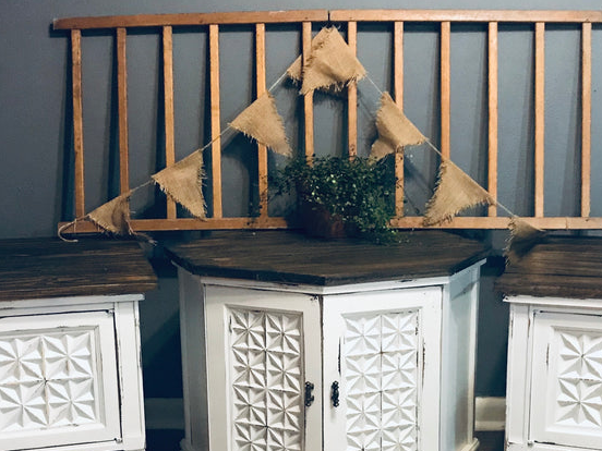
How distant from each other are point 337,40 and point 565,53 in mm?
634

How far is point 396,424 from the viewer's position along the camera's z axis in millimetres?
2083

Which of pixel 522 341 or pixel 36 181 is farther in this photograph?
pixel 36 181

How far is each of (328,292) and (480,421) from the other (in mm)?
1013

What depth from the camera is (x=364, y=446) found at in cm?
207

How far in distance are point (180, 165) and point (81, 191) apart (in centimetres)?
32

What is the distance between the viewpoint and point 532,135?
99.4 inches

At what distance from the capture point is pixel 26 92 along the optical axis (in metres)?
2.62

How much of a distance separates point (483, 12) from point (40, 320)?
140 cm

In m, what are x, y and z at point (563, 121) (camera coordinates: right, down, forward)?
(0.74, -0.29, 2.51)

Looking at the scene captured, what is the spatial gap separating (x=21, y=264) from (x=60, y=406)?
1.22 ft

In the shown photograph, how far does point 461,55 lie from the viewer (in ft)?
8.26

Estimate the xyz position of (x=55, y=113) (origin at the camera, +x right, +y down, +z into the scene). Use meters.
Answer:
(-0.71, -0.32, 2.63)

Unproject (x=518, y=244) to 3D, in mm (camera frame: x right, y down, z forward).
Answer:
(597, 52, 2436)

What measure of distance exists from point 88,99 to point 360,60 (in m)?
0.78

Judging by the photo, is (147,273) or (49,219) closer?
(147,273)

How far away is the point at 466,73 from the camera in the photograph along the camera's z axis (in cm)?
252

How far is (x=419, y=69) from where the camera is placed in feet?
8.32

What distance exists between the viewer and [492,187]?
8.16 ft

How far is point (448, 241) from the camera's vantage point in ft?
7.58

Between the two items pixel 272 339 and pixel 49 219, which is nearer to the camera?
pixel 272 339
